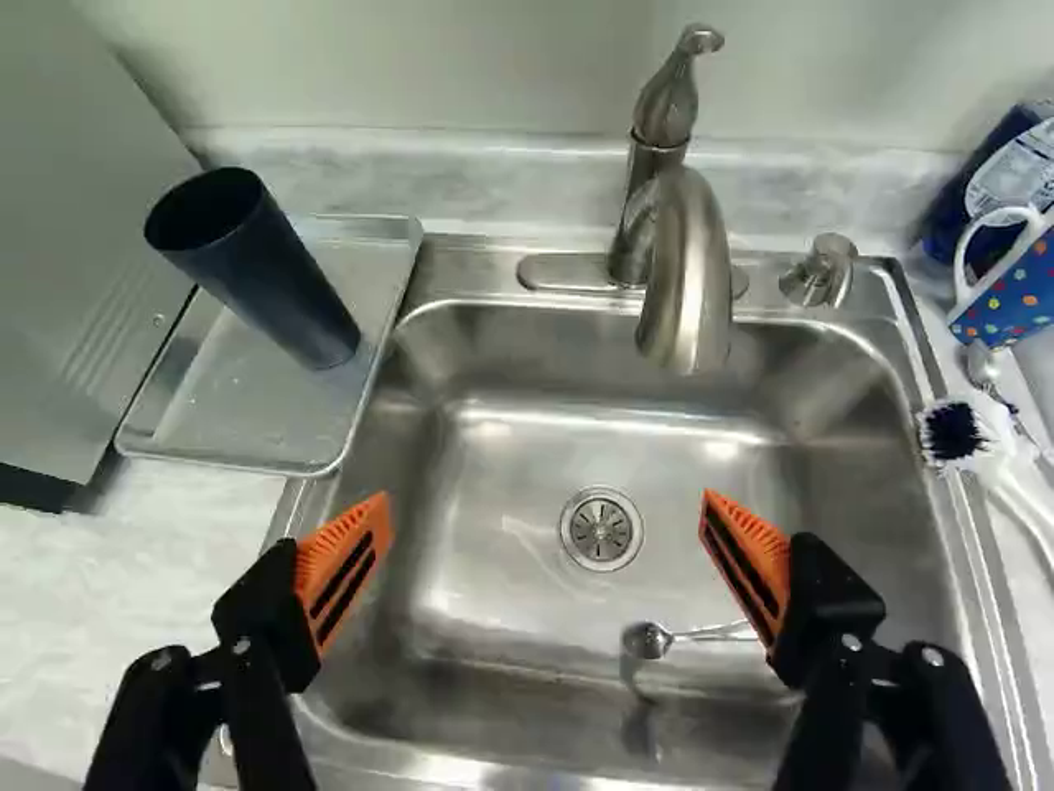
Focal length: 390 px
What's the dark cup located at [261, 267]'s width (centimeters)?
8.1 cm
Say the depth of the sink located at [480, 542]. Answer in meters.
0.541 m
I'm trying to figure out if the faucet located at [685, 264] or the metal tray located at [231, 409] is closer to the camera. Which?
the faucet
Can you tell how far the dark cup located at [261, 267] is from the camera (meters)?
0.293 m
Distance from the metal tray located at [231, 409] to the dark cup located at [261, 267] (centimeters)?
18.5 cm
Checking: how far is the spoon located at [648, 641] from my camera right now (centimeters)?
48.4 cm
